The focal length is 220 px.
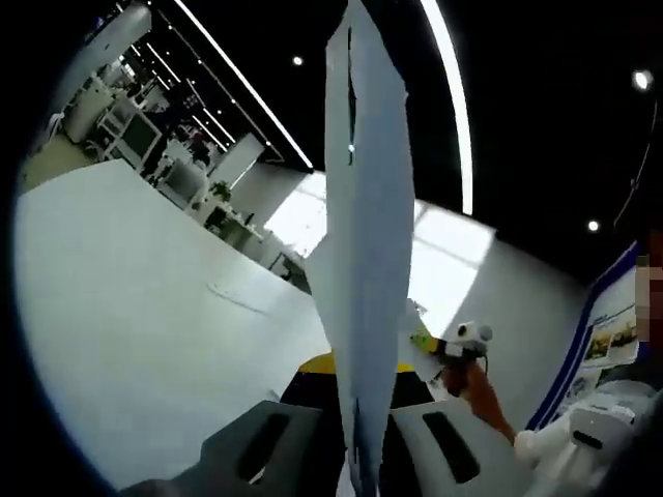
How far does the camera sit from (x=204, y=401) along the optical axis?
14.6cm

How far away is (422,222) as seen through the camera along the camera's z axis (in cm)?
303.8

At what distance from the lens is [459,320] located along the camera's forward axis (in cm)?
218.1

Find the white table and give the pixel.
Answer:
(135, 311)

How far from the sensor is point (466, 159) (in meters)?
1.75

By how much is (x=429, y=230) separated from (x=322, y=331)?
248.3cm

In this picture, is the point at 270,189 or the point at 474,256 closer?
the point at 474,256

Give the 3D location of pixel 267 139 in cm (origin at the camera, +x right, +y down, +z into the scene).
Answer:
(-209.1, -272.3, 463.0)

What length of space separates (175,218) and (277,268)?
115.81 inches

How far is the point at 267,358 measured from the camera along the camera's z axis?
0.34 m

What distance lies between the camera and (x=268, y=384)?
0.27 metres

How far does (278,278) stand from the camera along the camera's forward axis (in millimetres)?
1244

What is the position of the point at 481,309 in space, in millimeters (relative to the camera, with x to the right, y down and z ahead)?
(1472, 682, 2123)

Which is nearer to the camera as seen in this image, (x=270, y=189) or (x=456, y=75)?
(x=456, y=75)

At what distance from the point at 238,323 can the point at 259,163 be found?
24.073ft

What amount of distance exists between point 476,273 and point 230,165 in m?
5.73

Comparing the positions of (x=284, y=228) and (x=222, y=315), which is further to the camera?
(x=284, y=228)

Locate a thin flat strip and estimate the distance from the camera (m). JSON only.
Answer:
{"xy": [238, 300], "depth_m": 0.492}

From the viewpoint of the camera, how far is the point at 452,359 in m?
0.31
